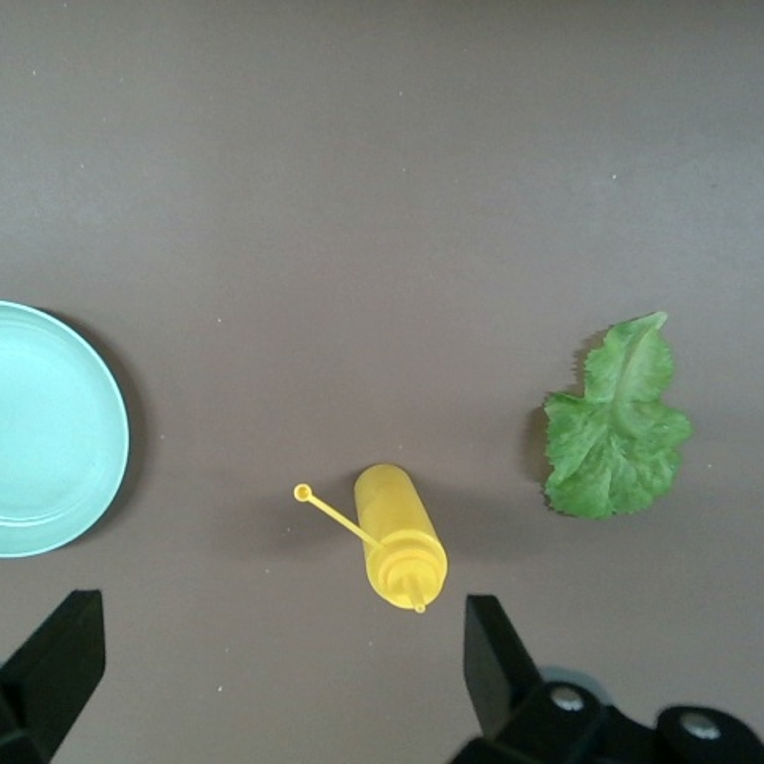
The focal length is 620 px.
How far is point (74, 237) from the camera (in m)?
0.46
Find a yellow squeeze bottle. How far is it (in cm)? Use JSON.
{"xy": [406, 557], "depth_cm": 35.1}
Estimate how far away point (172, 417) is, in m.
0.48
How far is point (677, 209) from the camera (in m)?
0.46
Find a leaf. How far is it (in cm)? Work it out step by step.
Location: (615, 438)
Edges: (593, 349), (630, 511)
Size in pixels = √((630 - 593)² + (511 - 349)²) = 166 px
Physical size ≈ 13.7 cm
Depth = focal length · physical size / size in pixels = 620 · 13.7 / 166 = 51.2 cm
